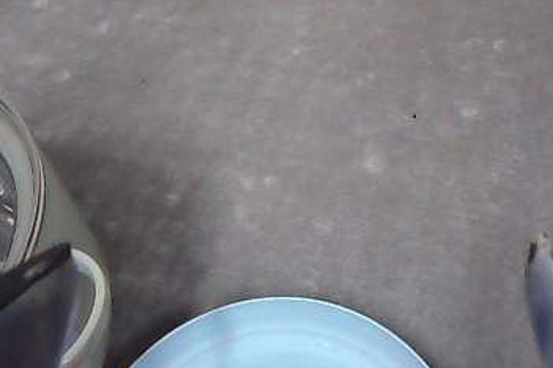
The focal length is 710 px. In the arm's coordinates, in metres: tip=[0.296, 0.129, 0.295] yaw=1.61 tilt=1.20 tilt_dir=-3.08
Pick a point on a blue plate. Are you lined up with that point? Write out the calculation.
Blue plate: at (306, 362)
Where the gripper would land if it went straight down: below the picture
Error right in the picture ≈ -0.006 m
Error up in the picture ≈ 0.125 m
Picture right, in the arm's axes = (cos(yaw), sin(yaw)) = (cos(1.61), sin(1.61)) = (-0.039, 0.999)
Picture up, in the arm's axes = (-sin(yaw), cos(yaw)) = (-0.999, -0.039)
Move = error right * picture right + error up * picture up = -0.006 * (-0.039, 0.999) + 0.125 * (-0.999, -0.039) = (-0.125, -0.011) m
New position = tip + move = (0.296, 0.129) + (-0.125, -0.011) = (0.171, 0.118) m
Length of the move = sqrt((-0.125)^2 + (-0.011)^2) = 0.125 m
Lined up (within 0.02 m)? 0.125 >= 0.02, so no
